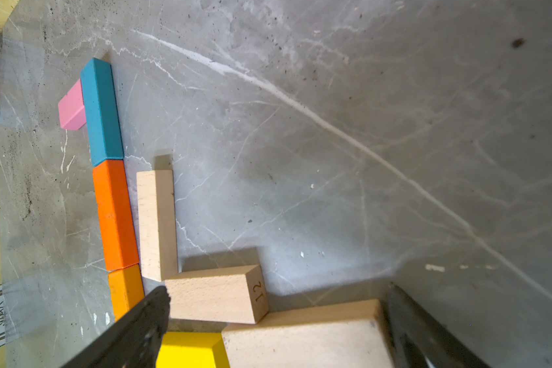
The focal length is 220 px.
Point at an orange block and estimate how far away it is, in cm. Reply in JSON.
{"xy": [119, 247], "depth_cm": 19.0}
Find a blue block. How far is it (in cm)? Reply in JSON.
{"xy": [97, 84], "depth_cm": 20.3}
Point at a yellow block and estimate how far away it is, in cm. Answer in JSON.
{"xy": [187, 349], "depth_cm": 14.7}
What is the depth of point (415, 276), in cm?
9.5
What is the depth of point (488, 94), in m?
0.08
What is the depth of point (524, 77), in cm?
7.8
